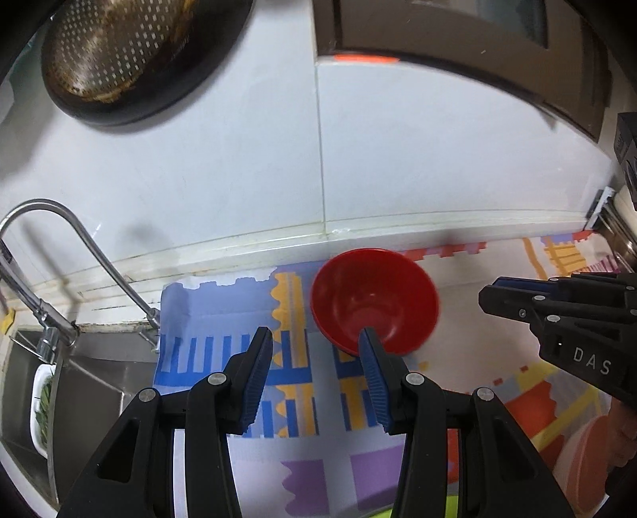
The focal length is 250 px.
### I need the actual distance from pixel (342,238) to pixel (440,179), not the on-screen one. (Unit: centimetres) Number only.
14.7

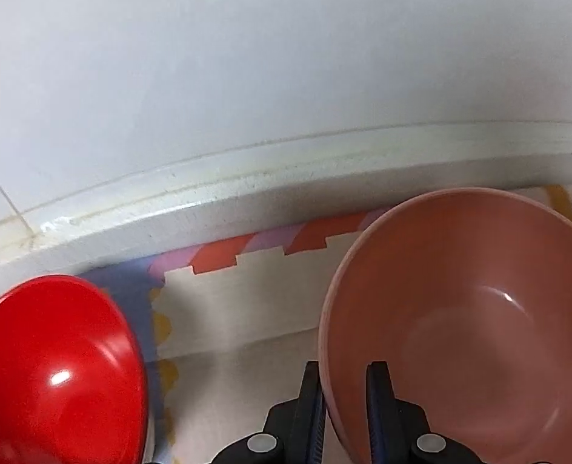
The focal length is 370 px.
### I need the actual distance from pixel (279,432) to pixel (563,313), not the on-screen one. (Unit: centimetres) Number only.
13.2

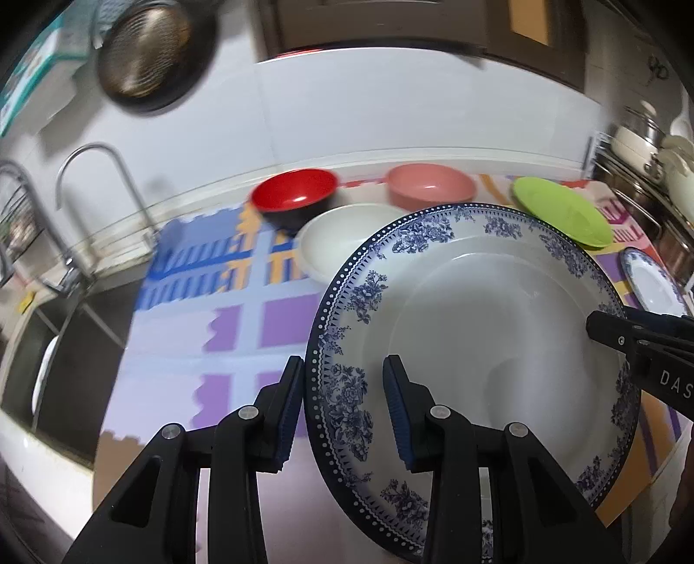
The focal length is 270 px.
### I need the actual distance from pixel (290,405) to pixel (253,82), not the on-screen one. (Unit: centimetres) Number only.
42.6

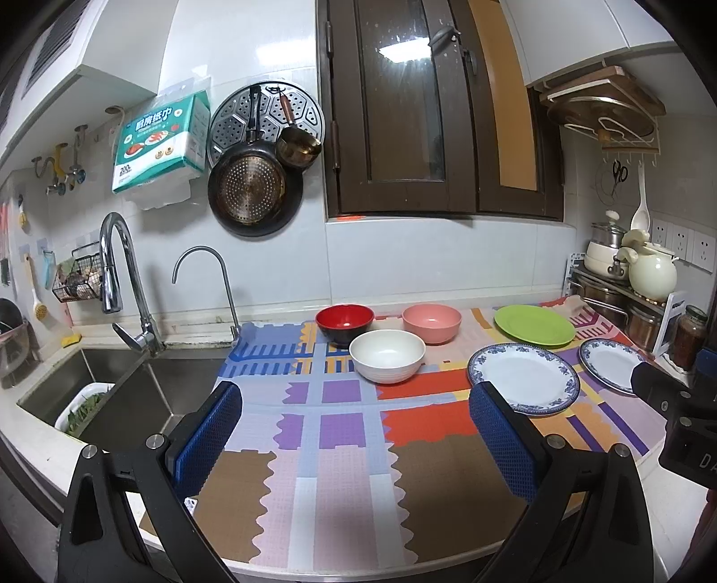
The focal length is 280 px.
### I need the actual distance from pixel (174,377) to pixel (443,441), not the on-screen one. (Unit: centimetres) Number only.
64.4

